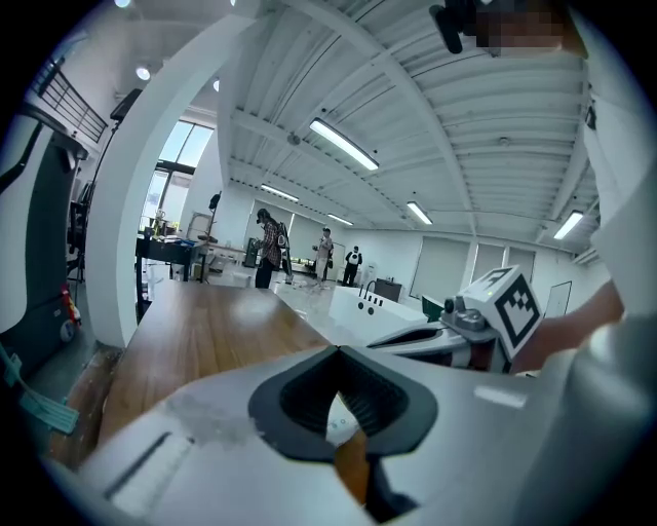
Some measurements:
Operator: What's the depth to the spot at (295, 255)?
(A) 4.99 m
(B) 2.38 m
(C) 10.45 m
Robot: A
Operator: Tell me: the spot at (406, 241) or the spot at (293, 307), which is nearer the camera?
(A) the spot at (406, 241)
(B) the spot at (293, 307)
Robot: B
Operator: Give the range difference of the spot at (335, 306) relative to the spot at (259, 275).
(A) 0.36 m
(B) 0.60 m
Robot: B
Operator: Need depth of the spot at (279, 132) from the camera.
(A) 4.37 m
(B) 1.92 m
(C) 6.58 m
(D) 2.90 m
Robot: B
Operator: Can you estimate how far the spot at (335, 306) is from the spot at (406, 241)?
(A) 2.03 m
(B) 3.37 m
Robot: B
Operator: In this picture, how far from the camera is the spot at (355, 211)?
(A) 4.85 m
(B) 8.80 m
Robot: A
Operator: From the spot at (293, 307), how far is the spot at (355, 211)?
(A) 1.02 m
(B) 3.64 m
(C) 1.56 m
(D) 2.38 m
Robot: B
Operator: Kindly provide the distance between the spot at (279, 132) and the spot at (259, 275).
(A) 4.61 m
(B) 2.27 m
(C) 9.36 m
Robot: B
